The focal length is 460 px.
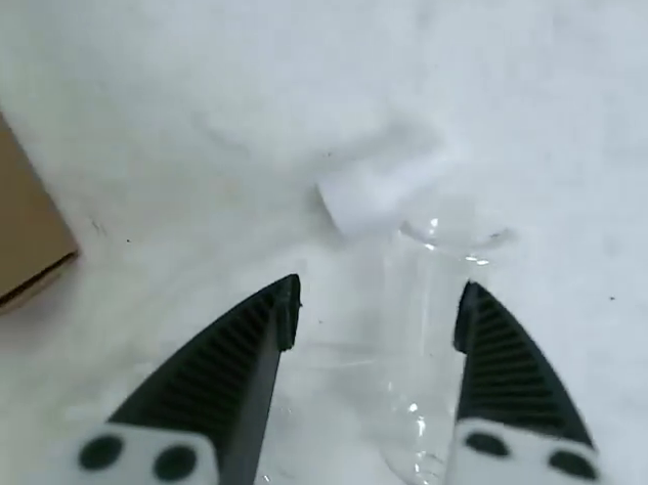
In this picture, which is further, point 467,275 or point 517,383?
point 467,275

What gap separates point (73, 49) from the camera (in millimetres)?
159

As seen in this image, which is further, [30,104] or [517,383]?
[30,104]

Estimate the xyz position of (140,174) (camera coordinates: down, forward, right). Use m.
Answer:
(-0.025, 0.171, -0.067)

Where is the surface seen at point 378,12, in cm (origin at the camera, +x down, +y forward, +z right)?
(-7.1, 14.3, 1.7)

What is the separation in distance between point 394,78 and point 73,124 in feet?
0.38

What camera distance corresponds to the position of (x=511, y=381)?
91 millimetres

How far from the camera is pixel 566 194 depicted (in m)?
0.16

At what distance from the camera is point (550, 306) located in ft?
0.56

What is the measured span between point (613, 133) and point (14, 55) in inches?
8.04

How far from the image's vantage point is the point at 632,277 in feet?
0.54

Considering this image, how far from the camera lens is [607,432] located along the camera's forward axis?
0.18 meters

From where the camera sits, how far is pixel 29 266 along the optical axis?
0.16 m

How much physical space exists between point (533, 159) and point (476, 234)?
3.1cm

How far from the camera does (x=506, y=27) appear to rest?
0.14m

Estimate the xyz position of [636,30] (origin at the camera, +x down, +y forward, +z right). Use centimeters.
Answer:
(-6.5, 13.9, 9.6)

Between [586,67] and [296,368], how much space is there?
14.8cm

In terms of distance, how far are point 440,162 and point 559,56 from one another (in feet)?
0.16

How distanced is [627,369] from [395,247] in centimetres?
10.2

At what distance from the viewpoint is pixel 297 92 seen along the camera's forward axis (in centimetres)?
15.3

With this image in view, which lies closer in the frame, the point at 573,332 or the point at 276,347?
the point at 276,347
